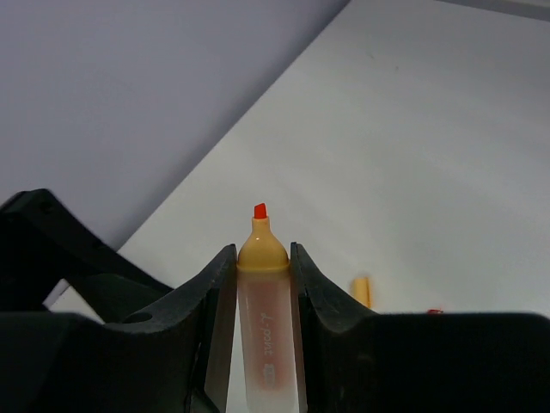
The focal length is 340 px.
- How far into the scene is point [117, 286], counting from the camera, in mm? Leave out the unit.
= 194
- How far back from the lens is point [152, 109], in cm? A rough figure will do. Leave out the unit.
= 52
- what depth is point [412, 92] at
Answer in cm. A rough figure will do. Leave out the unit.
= 48
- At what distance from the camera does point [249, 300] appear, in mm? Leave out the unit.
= 144
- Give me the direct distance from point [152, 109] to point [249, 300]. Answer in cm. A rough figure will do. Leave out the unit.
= 46
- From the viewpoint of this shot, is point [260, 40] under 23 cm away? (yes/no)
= no
